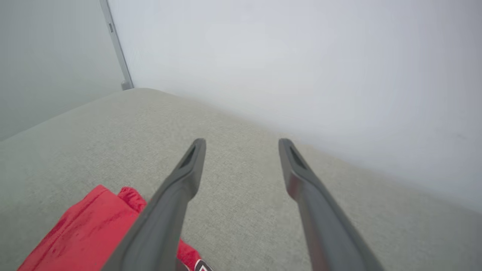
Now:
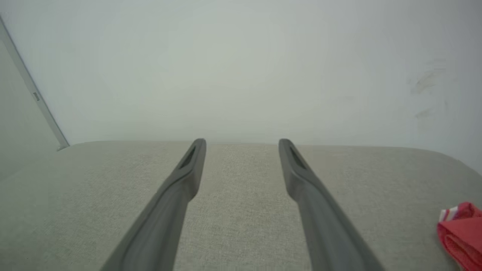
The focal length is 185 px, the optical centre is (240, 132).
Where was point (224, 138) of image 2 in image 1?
[283, 126]
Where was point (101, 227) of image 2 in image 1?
hidden
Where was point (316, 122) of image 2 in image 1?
[402, 148]
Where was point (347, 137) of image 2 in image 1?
[432, 177]
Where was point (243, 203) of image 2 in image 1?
[304, 238]
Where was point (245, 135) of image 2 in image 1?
[308, 132]
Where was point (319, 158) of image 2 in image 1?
[402, 206]
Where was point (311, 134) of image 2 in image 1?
[389, 158]
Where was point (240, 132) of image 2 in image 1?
[302, 126]
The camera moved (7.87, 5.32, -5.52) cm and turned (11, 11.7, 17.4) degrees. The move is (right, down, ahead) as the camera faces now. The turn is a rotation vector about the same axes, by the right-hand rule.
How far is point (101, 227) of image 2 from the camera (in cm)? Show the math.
Match in image 1: hidden, so can't triangulate
Depth ~ 27.4 cm
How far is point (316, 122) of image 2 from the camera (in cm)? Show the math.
Match in image 1: (402, 148)
Lens distortion: too large to triangulate
Depth ~ 57.4 cm
